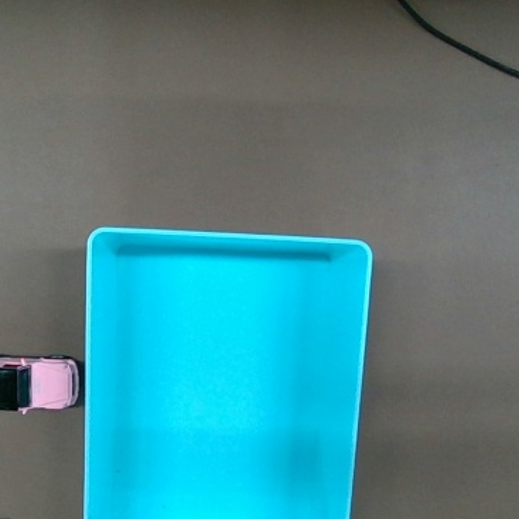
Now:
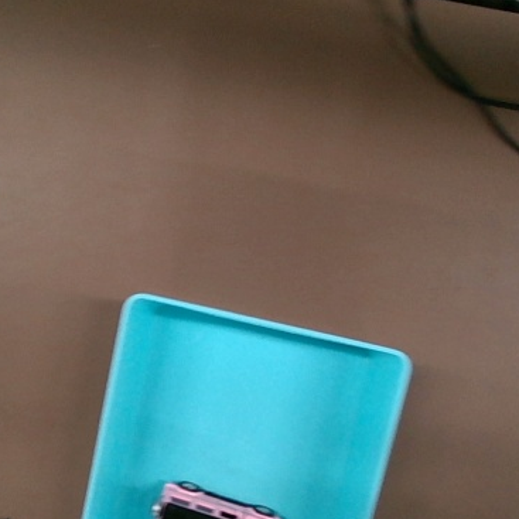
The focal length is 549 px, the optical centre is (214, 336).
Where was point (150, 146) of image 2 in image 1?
[80, 86]
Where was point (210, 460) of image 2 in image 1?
[196, 389]
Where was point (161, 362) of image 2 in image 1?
[131, 302]
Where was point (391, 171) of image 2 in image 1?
[321, 76]
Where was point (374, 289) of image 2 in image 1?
[324, 194]
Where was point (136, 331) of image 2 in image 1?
[101, 271]
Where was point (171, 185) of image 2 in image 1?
[109, 124]
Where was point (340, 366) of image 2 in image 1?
[304, 275]
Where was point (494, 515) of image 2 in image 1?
[469, 389]
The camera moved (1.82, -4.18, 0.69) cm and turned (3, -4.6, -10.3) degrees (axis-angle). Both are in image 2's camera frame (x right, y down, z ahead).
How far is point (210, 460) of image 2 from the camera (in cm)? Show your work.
In image 1: (196, 389)
Lens distortion: small
With the camera's turn undone = (196, 389) rotated by (-3, 4.6, 10.3) degrees = (228, 418)
Parallax in y = 418 - 460 = -42 px
Pixels from centre = 418 - 336 = 82 px
Depth = (focal length × move down - pixels from centre × move ahead) / parallax = (549 × (-4.18) - 82 × 0.69) / (-42) = (-2294.82 - 56.58) / (-42) = -2351.4 / (-42) = 56.0 cm
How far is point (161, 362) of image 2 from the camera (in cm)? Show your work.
In image 1: (131, 302)
Lens distortion: small
With the camera's turn undone = (131, 302) rotated by (-3, 4.6, 10.3) degrees = (180, 321)
Parallax in y = 321 - 362 = -41 px
Pixels from centre = 321 - 336 = -15 px
Depth = (focal length × move down - pixels from centre × move ahead) / parallax = (549 × (-4.18) - (-15) × 0.69) / (-41) = (-2294.82 - (-10.35)) / (-41) = -2284.47 / (-41) = 55.7 cm
